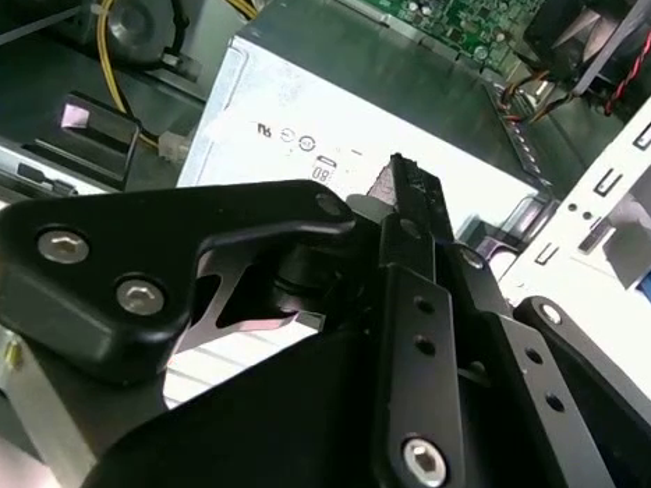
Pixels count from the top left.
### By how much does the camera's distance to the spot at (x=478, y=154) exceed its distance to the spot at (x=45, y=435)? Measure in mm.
144 mm.

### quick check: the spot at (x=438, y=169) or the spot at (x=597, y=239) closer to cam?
The spot at (x=438, y=169).

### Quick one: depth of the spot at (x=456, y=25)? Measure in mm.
317 mm.

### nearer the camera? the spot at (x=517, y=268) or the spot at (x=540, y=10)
The spot at (x=517, y=268).

